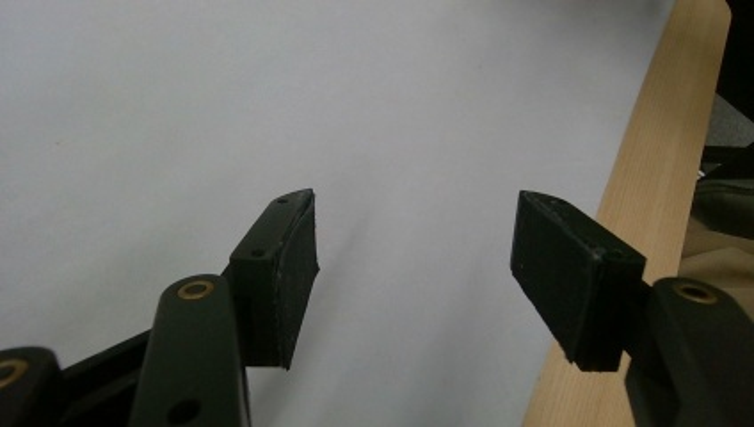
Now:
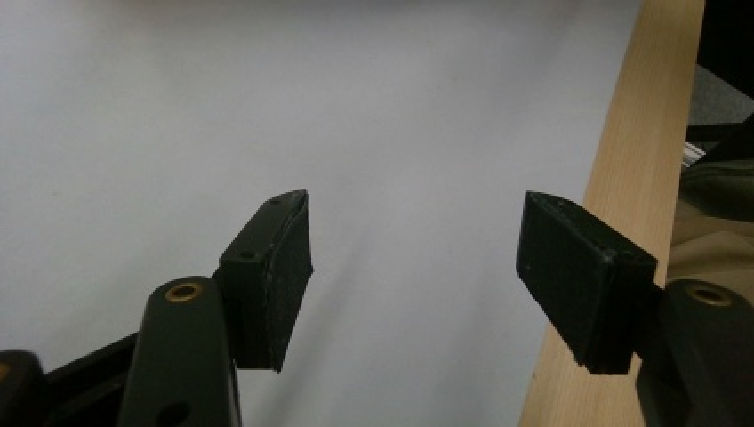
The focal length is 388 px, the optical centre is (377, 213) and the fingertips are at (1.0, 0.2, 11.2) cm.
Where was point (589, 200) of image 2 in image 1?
[604, 204]
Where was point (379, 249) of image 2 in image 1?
[382, 244]
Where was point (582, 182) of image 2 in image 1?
[599, 186]
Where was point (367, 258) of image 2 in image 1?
[369, 253]
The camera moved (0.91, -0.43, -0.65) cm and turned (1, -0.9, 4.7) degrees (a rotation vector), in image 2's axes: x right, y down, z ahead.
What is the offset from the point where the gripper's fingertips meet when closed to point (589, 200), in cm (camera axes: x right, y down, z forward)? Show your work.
Same point in image 1: (604, 204)
Lens distortion: small
With the camera's turn undone = (604, 204) rotated by (-1, 0.9, -4.7) degrees = (611, 192)
Disparity in x = 611 - 589 = 22 px
Pixels from centre = 611 - 377 = 234 px
Depth = (focal length · move right - pixels from centre · move ahead) / disparity = (388 · 0.91 - 234 · (-0.65)) / 22 = (353.08 - (-152.1)) / 22 = 505.18 / 22 = 23.0 cm
Right of the camera = (x - centre x) · depth / focal length = (589 - 377) · 23.0 / 388 = 12.6 cm
Down from the camera = (y - centre y) · depth / focal length = (200 - 213) · 23.0 / 388 = -0.8 cm
From the fingertips = (right, down, depth) - fingertips = (12.6, -0.8, 23.0) - (1.0, 0.2, 11.2) = (11.6, -1.0, 11.8) cm
Would closing now pinch that exact spot? no
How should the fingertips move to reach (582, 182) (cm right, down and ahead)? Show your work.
Same point in image 1: (599, 186)
Lens distortion: small
With the camera's turn undone = (599, 186) rotated by (-1, 0.9, -4.7) degrees = (604, 174)
Disparity in x = 604 - 582 = 22 px
Pixels from centre = 604 - 377 = 227 px
Depth = (focal length · move right - pixels from centre · move ahead) / disparity = (388 · 0.91 - 227 · (-0.65)) / 22 = (353.08 - (-147.55)) / 22 = 500.63 / 22 = 22.8 cm
Right of the camera ≈ 12.2 cm
Down from the camera ≈ -1.9 cm
From the fingertips = (right, down, depth) - fingertips = (12.2, -1.9, 22.8) - (1.0, 0.2, 11.2) = (11.2, -2.1, 11.6) cm
Would closing now pinch that exact spot? no
